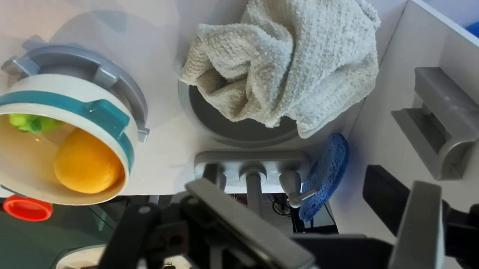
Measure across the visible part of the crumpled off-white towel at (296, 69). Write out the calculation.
Actual span ~ 17.2 cm
Edge pixels: (182, 69), (378, 69)
Apparent span = 378 - 182 = 196 px
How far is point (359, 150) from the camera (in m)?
0.320
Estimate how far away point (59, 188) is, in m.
0.279
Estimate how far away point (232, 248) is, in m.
0.086
